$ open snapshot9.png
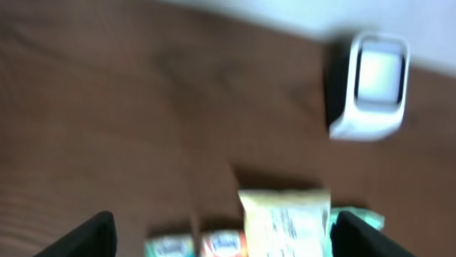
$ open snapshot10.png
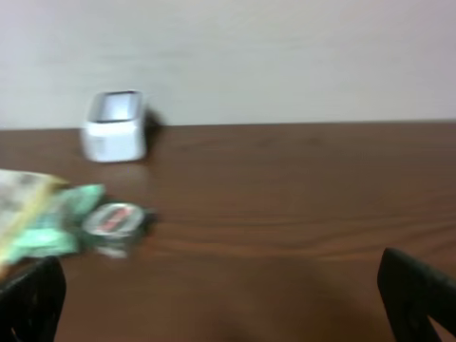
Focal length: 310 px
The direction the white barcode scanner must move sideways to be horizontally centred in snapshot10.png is right.
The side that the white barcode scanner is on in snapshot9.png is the right.
